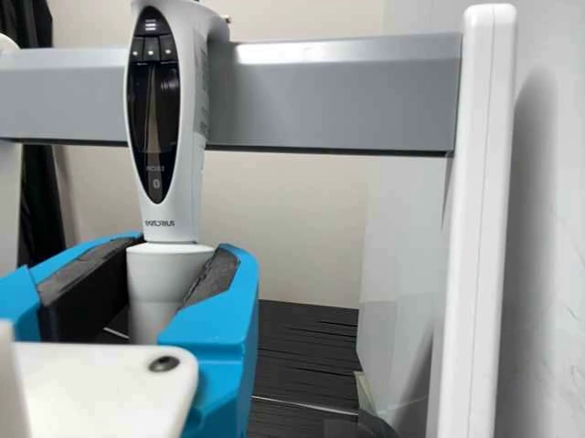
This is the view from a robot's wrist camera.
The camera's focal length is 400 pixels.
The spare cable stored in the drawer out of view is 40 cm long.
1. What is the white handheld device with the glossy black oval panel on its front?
It is an electronic pipette.
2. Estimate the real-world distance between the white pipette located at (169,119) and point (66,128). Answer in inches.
Roughly 4.7 inches in a straight line.
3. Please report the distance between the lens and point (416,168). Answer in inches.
It's roughly 12.2 inches from the lens.
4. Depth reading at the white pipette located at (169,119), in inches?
It's about 5.0 inches away.
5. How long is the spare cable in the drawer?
The spare cable is 40 cm long.
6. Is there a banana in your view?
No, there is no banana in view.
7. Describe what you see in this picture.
A white electronic pipette stands upright between blue gripper fingers with dark pads, in front of a horizontal grey bar joined to a white upright post, with a pale wall behind.
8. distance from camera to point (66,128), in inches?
I'd say 8.4 inches.
